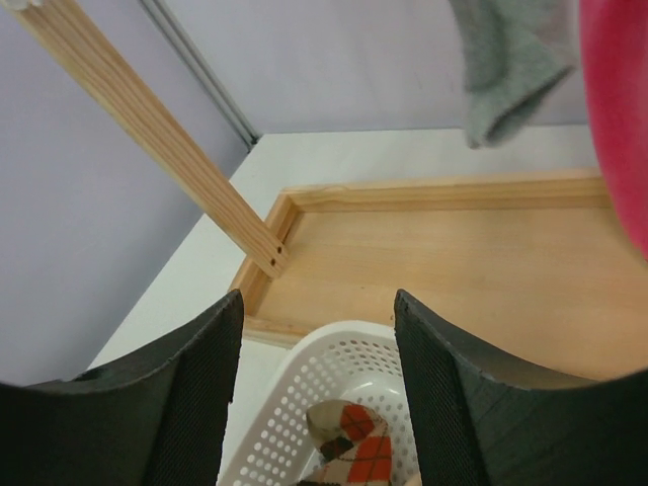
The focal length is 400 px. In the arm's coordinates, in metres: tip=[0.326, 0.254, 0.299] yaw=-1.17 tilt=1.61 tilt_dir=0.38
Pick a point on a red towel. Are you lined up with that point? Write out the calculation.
Red towel: pixel (613, 24)
Spot straight below the gripper: (462, 470)
Offset right in the picture ≈ 0.193 m
Offset up in the picture ≈ 0.204 m
Picture right, in the arm's axes = (cos(yaw), sin(yaw)) = (cos(-1.17), sin(-1.17)) = (0.390, -0.921)
Picture up, in the arm's axes = (-sin(yaw), cos(yaw)) = (0.921, 0.390)
Move = offset right × picture right + offset up × picture up = 0.193 × (0.390, -0.921) + 0.204 × (0.921, 0.390) = (0.263, -0.098) m
Target = tip + move = (0.326, 0.254) + (0.263, -0.098) = (0.589, 0.156) m
Distance to move = √(0.263² + (-0.098)²) = 0.281 m
Lined up (within 0.02 m)? 0.281 ≥ 0.02, so no
